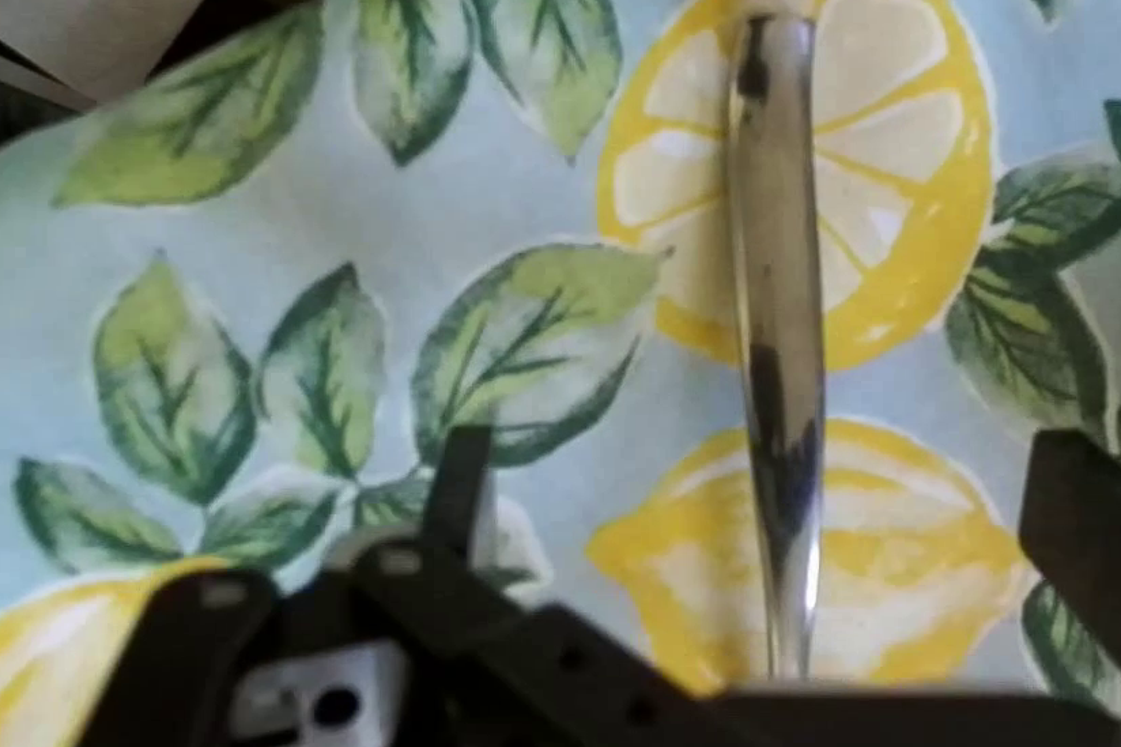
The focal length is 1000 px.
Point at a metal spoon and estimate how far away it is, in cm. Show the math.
Pixel: (772, 188)
Opposite edges: (740, 347), (821, 345)
Size in pixels = sqrt((821 - 740)^2 + (347 - 345)^2) = 81 px
Physical size: about 1.4 cm
Distance from the camera = focal length * physical size / size in pixels = 1000 * 1.4 / 81 = 17.3 cm
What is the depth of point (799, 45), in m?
0.176
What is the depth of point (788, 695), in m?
0.096
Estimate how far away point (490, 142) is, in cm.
17.5
